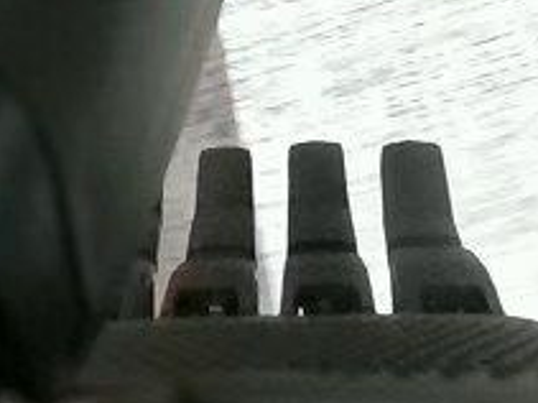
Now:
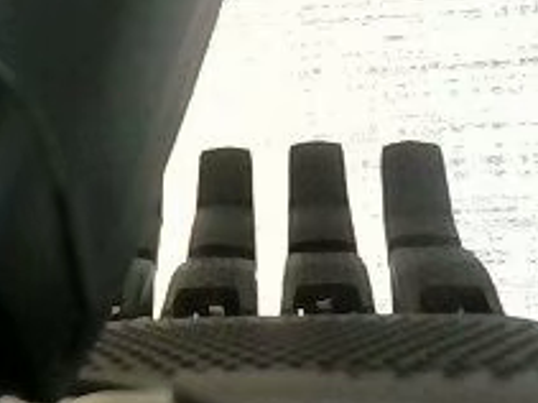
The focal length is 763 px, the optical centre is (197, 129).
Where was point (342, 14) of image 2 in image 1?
[522, 73]
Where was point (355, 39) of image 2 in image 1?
out of view
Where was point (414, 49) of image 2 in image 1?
out of view
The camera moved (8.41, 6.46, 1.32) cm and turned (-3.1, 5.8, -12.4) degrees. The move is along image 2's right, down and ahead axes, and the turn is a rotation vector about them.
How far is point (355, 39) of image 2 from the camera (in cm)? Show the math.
In image 1: out of view, so can't triangulate
Depth ≈ 61.2 cm
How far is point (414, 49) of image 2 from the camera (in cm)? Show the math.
In image 1: out of view, so can't triangulate
Depth ≈ 60.6 cm
